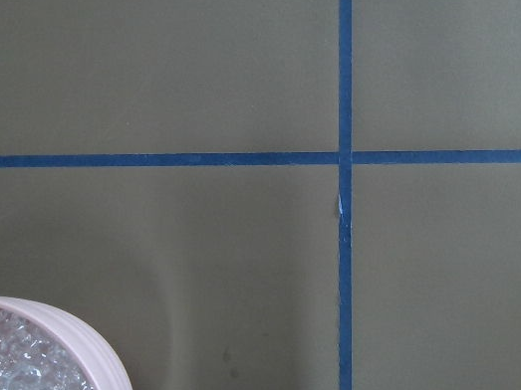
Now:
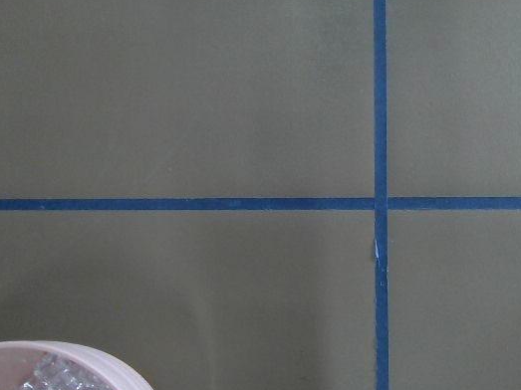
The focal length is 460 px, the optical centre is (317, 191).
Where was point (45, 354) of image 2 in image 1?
[0, 311]
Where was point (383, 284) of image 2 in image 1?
[346, 239]
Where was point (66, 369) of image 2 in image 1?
[21, 326]
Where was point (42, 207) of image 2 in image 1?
out of view
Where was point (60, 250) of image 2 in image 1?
[16, 207]
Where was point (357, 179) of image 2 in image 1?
[320, 133]
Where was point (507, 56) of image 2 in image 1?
[477, 3]
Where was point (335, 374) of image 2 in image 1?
[297, 330]
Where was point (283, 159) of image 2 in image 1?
[244, 113]
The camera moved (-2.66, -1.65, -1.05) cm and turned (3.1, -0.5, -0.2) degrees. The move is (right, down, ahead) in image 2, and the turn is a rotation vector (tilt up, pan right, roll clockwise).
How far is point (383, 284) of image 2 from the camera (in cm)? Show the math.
In image 1: (346, 239)
Lens distortion: small
Corrected for the turn = (346, 239) rotated by (-3.1, 0.5, 0.2) degrees = (350, 264)
Shift in x = 350 - 383 = -33 px
Pixels from centre = 350 - 317 = 33 px
Depth = (focal length * move right - pixels from centre * move ahead) / shift = (460 * (-2.66) - 33 * (-1.05)) / (-33) = (-1223.6 - (-34.65)) / (-33) = -1188.95 / (-33) = 36.0 cm
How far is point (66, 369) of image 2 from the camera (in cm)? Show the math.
In image 1: (21, 326)
Lens distortion: small
Corrected for the turn = (21, 326) rotated by (-3.1, 0.5, 0.2) degrees = (21, 352)
Shift in x = 21 - 66 = -45 px
Pixels from centre = 21 - 317 = -296 px
Depth = (focal length * move right - pixels from centre * move ahead) / shift = (460 * (-2.66) - (-296) * (-1.05)) / (-45) = (-1223.6 - 310.8) / (-45) = -1534.4 / (-45) = 34.1 cm
